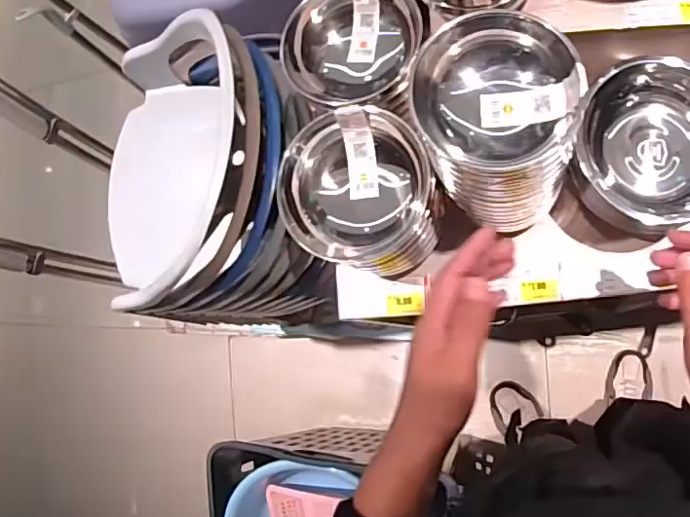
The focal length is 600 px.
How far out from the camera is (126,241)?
0.833m

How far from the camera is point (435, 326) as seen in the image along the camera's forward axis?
0.375 meters

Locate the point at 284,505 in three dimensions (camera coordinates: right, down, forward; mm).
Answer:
(-124, 409, 951)

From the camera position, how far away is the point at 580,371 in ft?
4.109

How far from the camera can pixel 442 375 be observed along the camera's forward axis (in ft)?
1.190

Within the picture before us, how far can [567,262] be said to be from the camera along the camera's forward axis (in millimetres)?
563

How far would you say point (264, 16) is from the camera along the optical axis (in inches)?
26.78

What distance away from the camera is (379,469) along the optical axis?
0.380 metres

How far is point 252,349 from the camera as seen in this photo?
146.0 cm

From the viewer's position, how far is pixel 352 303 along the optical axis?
627 millimetres
